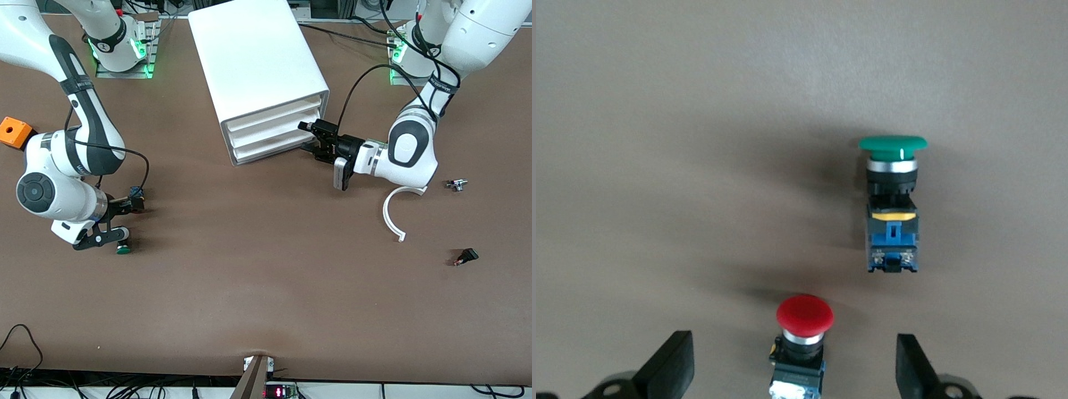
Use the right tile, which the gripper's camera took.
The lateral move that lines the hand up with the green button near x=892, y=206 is 0.051 m to the right.
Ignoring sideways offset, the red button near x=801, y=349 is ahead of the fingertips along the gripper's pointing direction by 0.062 m.
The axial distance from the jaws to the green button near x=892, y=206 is 0.039 m.
